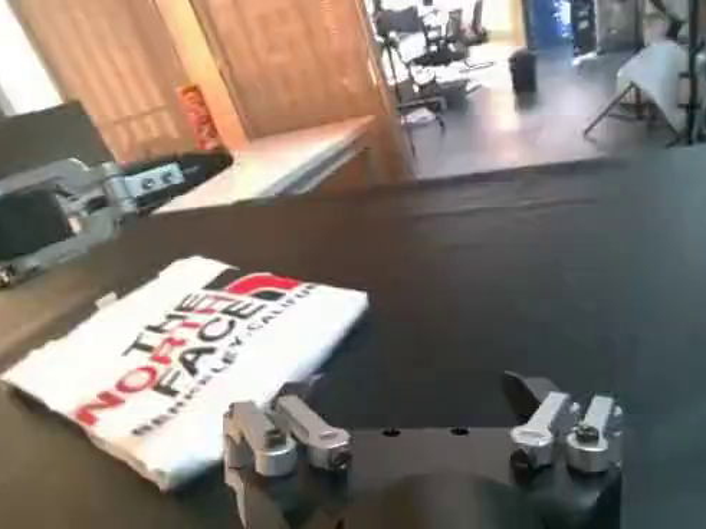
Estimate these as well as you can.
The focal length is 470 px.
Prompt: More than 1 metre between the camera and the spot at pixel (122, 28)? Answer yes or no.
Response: Yes

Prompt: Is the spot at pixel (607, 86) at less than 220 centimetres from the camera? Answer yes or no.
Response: No

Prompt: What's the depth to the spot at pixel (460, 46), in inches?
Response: 235.2 inches

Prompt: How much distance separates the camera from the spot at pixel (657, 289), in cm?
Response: 31.1 centimetres

